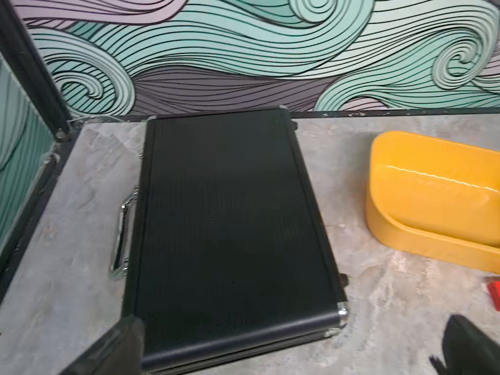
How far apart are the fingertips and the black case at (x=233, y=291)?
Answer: I'd put it at 8.2 inches.
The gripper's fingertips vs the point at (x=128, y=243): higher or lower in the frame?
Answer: The gripper's fingertips are lower in the frame.
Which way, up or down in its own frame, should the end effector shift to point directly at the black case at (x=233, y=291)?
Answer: To aim directly at the black case at (x=233, y=291), the end effector must shift, in its own frame, down.
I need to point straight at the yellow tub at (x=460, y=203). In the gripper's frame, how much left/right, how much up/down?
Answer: The gripper should go 9.9 inches right and 7.0 inches down.
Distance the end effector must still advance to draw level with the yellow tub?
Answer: 12.1 inches from the fingertips.
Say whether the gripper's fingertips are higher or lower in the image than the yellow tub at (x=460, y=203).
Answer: In the image, the gripper's fingertips appear lower than the yellow tub at (x=460, y=203).
